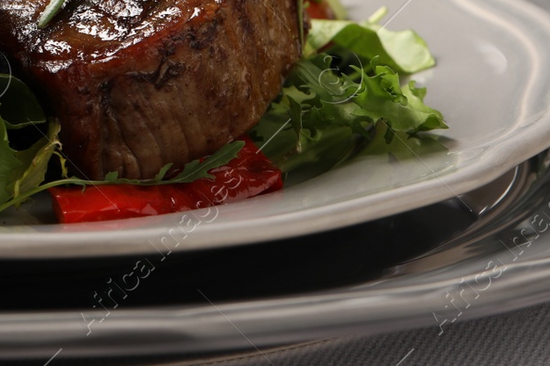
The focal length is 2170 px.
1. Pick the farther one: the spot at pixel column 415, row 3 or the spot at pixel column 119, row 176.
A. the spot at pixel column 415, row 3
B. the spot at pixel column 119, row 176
A
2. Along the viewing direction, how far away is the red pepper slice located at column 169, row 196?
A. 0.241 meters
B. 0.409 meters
B
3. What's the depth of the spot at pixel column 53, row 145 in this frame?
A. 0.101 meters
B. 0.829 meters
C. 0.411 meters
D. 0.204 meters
C
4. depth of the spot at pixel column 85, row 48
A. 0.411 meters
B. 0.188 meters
A
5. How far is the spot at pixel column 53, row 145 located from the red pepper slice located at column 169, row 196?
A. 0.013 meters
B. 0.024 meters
B
